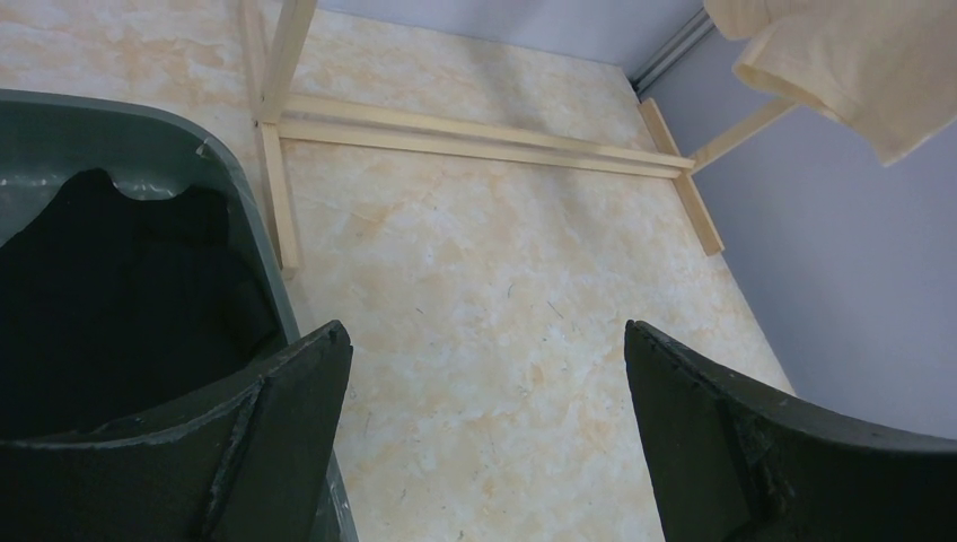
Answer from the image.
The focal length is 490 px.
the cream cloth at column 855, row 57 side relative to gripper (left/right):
right
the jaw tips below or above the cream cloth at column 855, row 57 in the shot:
below
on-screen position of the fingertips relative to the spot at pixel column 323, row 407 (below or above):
above
